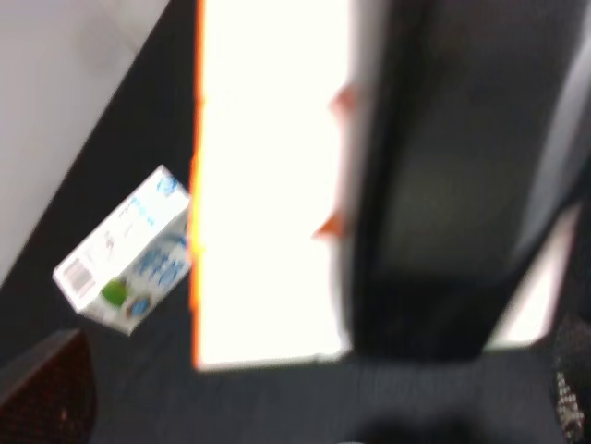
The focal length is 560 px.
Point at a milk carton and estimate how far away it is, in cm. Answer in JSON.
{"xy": [115, 277], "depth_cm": 38.3}
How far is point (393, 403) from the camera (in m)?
0.361
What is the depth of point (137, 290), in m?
0.408
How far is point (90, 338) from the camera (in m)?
0.444
